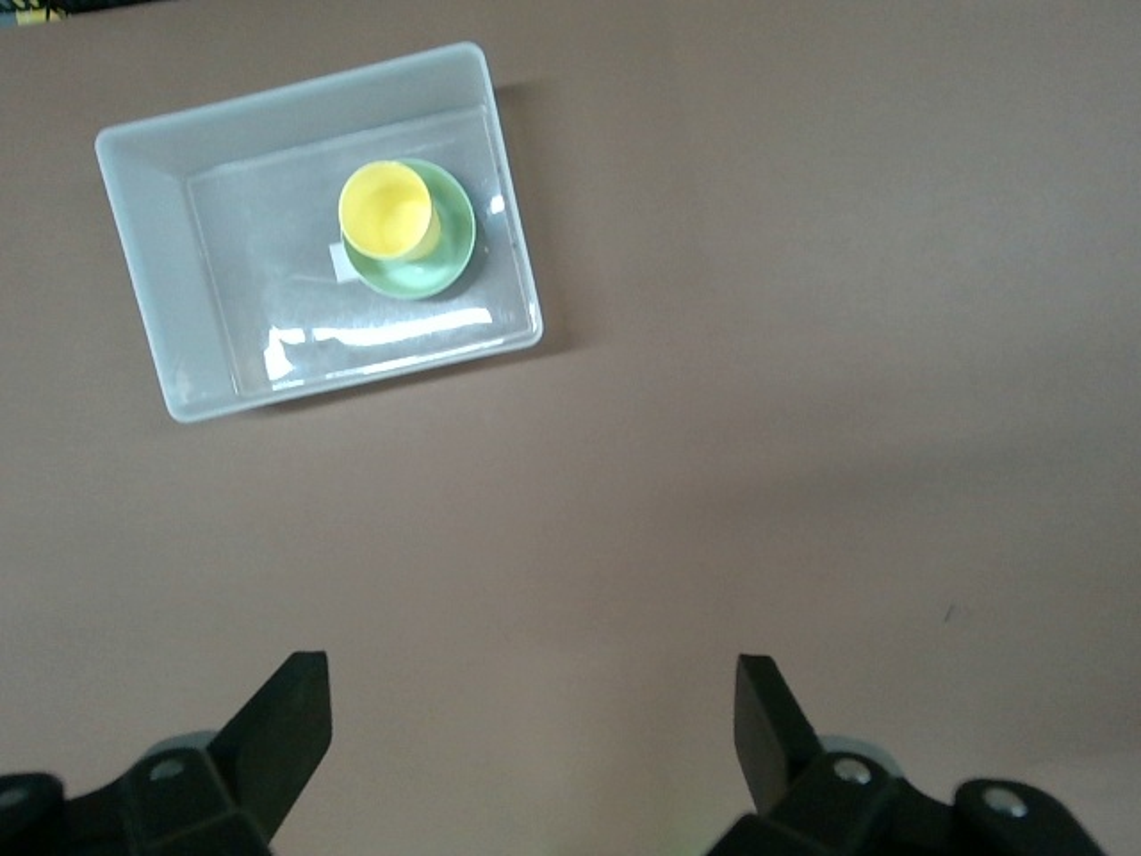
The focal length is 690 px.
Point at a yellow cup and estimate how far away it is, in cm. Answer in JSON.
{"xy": [389, 222], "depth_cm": 57.4}
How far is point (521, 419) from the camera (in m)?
0.665
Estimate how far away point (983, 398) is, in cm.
65.7
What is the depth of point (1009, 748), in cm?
69.4
